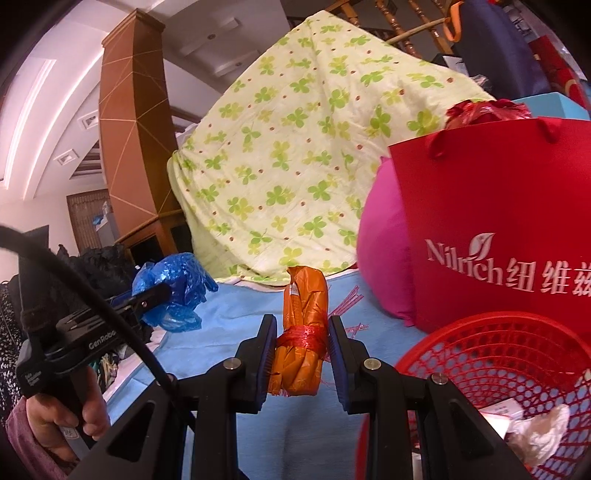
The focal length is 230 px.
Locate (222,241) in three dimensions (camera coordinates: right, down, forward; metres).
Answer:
(-0.343, -0.084, 0.970)

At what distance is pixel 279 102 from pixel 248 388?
116.2 cm

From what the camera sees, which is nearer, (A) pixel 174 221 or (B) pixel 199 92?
(A) pixel 174 221

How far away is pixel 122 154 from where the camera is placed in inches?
34.15

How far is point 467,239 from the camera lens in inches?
8.00

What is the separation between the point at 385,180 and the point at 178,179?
3.341 feet

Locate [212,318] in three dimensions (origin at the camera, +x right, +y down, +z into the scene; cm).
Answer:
(-28.6, 19.2, 68.9)

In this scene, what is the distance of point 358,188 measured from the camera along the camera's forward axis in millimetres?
821

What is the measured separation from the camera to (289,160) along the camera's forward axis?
38.02 inches

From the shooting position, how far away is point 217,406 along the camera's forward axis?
0.181 ft

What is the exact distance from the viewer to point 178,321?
0.20 m

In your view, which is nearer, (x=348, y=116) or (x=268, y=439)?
(x=268, y=439)

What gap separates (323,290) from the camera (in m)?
0.12

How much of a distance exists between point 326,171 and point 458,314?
2.740 feet

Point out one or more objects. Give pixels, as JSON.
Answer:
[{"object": "red mesh basket", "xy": [480, 354]}]

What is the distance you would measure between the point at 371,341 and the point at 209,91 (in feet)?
12.29

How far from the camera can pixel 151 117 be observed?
922 mm

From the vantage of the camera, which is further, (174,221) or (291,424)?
(174,221)
